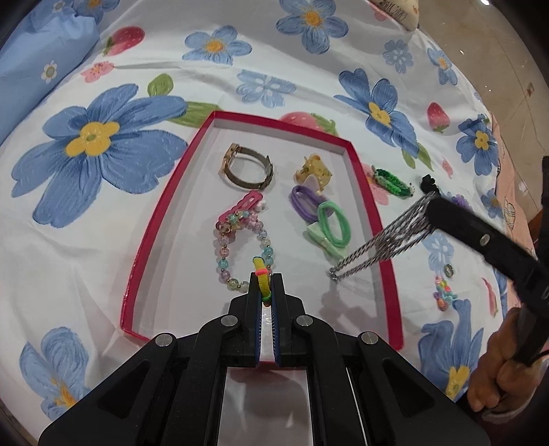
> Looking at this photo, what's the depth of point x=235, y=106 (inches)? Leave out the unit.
12.2
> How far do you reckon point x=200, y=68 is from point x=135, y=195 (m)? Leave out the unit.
0.289
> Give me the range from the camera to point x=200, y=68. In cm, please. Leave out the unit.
29.8
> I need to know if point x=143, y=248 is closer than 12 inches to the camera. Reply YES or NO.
YES.
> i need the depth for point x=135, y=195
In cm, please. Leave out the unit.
17.6
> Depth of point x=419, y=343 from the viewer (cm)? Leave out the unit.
15.5
